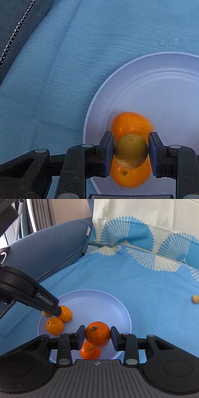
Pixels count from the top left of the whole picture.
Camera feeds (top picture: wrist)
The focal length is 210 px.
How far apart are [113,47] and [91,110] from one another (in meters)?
0.093

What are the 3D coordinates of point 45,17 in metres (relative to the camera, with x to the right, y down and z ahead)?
(-0.073, -0.104, 0.258)

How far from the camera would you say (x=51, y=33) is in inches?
9.94

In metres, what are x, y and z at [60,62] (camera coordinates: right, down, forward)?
(-0.047, -0.042, 0.245)

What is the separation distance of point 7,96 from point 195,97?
20.2 cm

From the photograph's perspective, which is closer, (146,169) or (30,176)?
(30,176)

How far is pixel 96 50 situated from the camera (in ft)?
0.830

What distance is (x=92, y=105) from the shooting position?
20.4 cm

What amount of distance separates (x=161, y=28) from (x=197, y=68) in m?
0.080

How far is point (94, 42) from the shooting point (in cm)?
25.8

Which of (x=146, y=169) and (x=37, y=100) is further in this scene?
(x=37, y=100)

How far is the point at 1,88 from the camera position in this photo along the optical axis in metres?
0.211

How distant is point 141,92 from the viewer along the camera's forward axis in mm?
223

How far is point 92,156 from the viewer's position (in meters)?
0.105

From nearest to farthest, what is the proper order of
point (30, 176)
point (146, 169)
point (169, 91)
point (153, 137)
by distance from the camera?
1. point (30, 176)
2. point (153, 137)
3. point (146, 169)
4. point (169, 91)

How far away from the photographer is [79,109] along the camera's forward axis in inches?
8.81

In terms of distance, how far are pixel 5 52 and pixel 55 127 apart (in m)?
0.104
